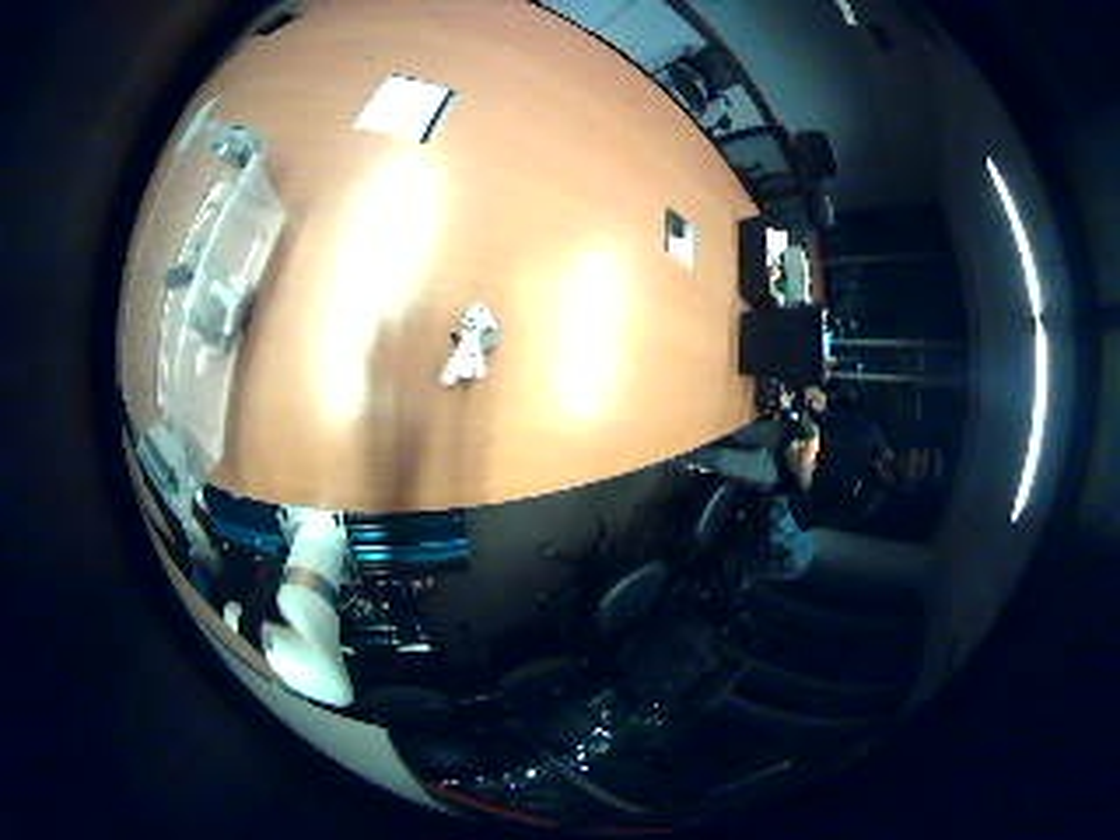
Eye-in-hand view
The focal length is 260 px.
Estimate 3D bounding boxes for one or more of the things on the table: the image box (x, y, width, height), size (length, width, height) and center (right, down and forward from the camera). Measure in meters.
- white plush toy: [441, 304, 59, 84], [0.126, 0.061, 0.050], [-0.142, -0.111, 0.389] m

